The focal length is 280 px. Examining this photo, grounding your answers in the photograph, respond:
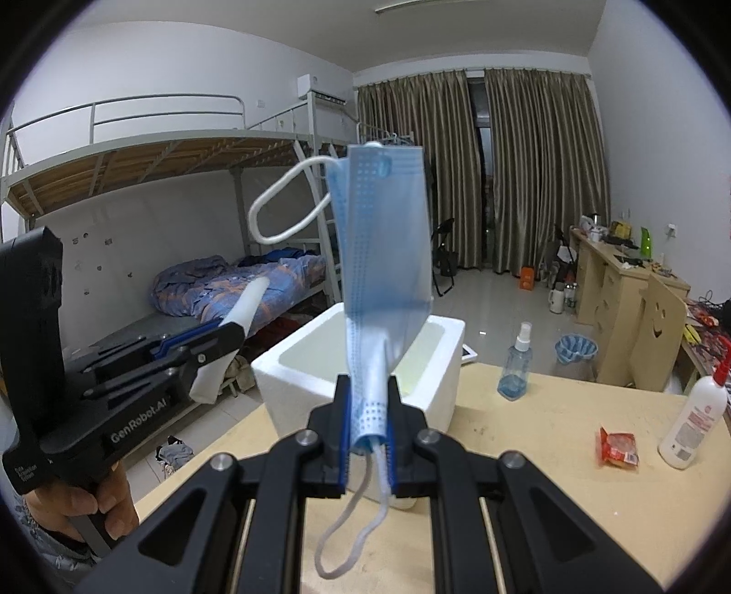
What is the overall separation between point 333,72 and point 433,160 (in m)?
1.890

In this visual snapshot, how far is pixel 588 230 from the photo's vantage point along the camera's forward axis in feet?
6.257

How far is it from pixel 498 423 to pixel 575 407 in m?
0.147

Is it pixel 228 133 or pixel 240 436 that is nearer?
pixel 240 436

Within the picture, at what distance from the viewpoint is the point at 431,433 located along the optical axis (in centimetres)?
7.8

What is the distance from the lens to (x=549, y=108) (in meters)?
2.061

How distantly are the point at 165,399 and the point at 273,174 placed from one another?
2918 mm

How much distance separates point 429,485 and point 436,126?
3788 mm

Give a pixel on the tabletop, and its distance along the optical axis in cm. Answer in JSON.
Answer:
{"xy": [550, 442], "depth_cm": 29.4}

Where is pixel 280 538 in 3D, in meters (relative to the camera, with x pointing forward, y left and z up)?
(0.041, 0.017, -0.046)

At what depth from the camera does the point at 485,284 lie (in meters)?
2.954

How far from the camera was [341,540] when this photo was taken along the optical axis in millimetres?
217

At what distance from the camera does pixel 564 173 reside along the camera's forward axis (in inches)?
92.25

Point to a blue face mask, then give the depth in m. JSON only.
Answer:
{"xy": [385, 246], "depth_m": 0.117}

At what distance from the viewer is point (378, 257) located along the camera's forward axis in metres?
0.120

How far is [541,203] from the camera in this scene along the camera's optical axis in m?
2.639

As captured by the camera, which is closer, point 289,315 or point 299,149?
point 299,149

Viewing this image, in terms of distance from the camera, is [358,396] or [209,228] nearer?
[358,396]

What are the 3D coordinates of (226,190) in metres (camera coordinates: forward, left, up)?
(2.075, 1.223, 1.058)
